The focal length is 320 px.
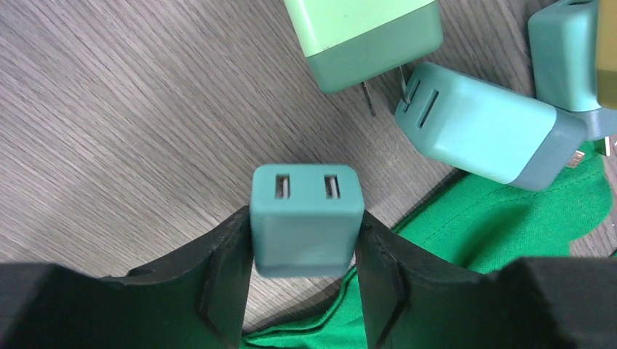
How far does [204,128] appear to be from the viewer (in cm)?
13.0

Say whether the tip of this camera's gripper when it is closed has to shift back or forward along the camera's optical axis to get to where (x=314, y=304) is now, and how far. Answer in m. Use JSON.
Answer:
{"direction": "forward", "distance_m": 0.029}

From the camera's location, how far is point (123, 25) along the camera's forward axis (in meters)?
0.11

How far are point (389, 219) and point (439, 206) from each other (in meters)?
0.02

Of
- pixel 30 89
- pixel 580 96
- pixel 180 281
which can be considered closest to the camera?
pixel 180 281

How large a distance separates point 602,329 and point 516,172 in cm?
7.5

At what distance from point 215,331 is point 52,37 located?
11.8cm

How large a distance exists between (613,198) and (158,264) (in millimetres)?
198

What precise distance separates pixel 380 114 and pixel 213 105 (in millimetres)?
68

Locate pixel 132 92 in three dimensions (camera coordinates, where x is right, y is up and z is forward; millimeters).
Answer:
(-69, 33, 123)

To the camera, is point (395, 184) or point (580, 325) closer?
point (580, 325)

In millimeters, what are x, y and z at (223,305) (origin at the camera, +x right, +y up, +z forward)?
(-26, -39, 96)

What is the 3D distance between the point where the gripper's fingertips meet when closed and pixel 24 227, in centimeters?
13.6

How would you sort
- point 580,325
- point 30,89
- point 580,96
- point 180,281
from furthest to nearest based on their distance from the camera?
point 30,89
point 580,96
point 180,281
point 580,325

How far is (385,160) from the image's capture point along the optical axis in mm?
138

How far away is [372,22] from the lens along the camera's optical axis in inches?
3.49

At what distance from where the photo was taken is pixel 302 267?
0.13 meters

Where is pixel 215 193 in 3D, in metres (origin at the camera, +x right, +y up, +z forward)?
(-0.043, -0.008, 0.145)

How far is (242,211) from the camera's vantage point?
0.14 metres

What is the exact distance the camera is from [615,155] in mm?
139

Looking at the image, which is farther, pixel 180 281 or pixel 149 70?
pixel 149 70

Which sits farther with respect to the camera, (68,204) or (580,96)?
(68,204)

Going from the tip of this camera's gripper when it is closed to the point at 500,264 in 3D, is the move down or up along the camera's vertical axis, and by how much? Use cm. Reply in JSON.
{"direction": "down", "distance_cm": 2.2}

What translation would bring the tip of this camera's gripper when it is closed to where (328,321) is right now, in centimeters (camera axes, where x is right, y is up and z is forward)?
(1.3, -5.8, 1.4)

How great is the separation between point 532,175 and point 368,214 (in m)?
0.06

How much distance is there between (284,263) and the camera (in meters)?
0.13

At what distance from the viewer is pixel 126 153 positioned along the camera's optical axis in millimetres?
135
